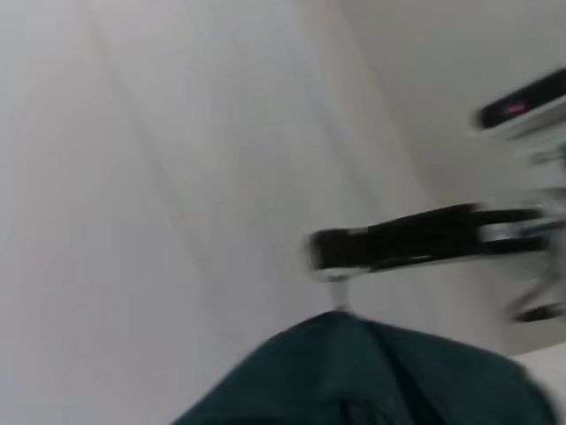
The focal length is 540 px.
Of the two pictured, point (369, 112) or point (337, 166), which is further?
point (369, 112)

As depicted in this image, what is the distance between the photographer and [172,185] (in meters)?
0.71

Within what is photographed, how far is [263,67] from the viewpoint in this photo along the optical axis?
1110mm

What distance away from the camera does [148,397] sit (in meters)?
0.55

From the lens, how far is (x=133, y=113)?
27.95 inches

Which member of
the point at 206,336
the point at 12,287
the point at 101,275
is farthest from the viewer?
the point at 206,336

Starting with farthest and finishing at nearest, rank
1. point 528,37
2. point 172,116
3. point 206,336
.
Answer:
point 528,37 > point 172,116 > point 206,336

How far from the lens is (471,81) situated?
61.03 inches

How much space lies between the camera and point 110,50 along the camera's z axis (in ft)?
2.39

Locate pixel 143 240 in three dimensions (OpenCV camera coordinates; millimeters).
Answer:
(-156, 29, 629)

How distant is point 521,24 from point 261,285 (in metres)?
1.16

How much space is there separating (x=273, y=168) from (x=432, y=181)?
2.724 ft

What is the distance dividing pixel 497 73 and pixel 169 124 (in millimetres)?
1107

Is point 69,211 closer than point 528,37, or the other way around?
point 69,211

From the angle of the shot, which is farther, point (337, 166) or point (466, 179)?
point (466, 179)

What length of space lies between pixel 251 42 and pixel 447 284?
85.8 centimetres

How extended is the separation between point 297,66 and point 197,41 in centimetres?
39.1

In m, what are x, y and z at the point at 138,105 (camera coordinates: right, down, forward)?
(-0.186, -0.147, 0.725)

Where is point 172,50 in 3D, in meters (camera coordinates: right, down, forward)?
(-0.164, -0.259, 0.854)

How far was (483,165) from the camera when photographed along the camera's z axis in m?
1.56

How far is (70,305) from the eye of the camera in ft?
1.69

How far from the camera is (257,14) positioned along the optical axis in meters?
1.21

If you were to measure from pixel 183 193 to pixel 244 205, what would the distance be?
13.2 cm
